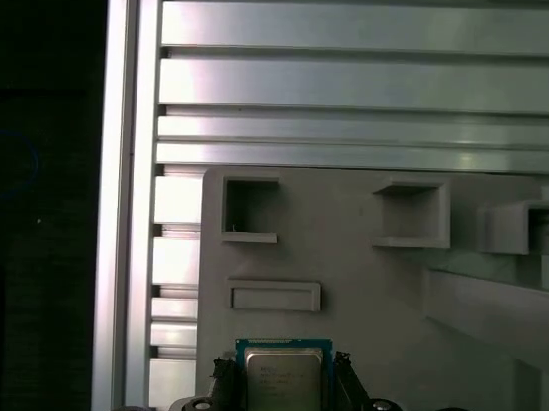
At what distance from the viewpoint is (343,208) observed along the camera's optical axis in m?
0.254

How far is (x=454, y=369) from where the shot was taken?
0.248 m

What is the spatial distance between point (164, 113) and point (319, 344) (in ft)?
0.611

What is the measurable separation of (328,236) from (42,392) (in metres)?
1.190

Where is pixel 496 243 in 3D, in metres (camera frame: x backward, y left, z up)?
(-0.239, -0.134, -0.023)

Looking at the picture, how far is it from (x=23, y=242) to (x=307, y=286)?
1.148 meters

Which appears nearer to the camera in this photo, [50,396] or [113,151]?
[113,151]

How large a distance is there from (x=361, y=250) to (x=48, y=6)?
4.348 ft

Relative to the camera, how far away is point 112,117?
260mm

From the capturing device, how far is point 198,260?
0.254 metres

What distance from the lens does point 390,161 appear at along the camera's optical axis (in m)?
0.263

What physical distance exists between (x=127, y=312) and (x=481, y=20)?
12.13 inches

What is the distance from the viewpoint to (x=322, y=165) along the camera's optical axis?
0.861 feet

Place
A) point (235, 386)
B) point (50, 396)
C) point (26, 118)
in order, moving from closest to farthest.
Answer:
point (235, 386)
point (50, 396)
point (26, 118)

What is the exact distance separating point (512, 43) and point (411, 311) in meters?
0.192

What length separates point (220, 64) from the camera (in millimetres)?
266

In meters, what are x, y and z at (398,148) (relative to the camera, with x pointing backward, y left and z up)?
(-0.265, -0.082, 0.037)

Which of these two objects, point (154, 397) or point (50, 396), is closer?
point (154, 397)

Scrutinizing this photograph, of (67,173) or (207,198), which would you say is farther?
(67,173)

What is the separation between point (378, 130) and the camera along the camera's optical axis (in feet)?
0.872

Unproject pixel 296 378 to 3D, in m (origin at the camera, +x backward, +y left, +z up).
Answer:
(-0.145, -0.008, -0.065)

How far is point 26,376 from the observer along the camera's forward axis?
3.518 ft

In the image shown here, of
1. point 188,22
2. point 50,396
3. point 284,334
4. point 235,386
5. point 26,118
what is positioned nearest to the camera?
point 235,386
